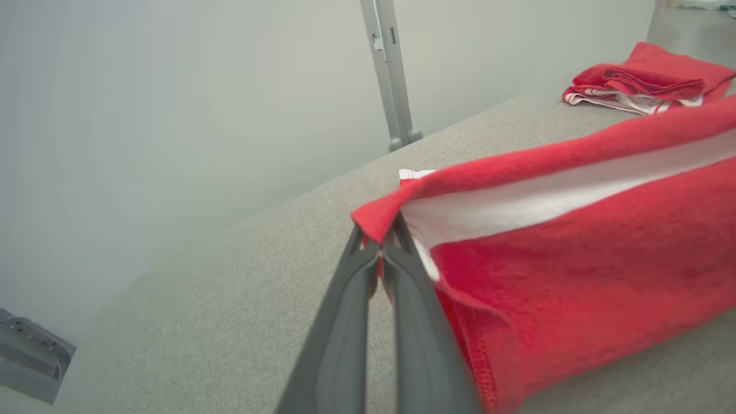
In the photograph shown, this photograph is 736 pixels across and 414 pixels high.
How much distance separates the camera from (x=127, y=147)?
52.4 cm

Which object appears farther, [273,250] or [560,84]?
[560,84]

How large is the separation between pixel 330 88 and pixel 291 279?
484mm

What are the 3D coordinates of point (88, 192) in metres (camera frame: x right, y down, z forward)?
(-0.545, -0.012, 0.529)

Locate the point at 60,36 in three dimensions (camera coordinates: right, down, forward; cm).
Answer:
(-48.8, -26.0, 41.3)

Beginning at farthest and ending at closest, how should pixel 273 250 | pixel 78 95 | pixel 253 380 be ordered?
pixel 78 95 > pixel 273 250 > pixel 253 380

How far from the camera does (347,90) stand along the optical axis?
65.2cm

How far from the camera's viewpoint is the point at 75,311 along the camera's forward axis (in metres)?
0.62

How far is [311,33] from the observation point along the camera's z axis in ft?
1.86

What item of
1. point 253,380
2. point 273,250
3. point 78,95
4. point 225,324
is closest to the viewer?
point 253,380

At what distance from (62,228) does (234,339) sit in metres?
0.58

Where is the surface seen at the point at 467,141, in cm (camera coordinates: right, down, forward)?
(15.1, -8.6, 41.6)

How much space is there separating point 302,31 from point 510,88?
0.64m

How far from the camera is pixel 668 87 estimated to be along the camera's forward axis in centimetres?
33.5

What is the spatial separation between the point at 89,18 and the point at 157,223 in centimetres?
39.5

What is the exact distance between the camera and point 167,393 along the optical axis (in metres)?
0.23

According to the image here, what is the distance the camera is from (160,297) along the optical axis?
322 mm

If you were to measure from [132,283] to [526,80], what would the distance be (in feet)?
3.52

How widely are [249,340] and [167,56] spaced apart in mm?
517

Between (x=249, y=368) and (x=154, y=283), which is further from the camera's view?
(x=154, y=283)

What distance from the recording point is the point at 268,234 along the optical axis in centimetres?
35.8

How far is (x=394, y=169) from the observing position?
408mm

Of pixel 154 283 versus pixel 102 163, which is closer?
pixel 154 283
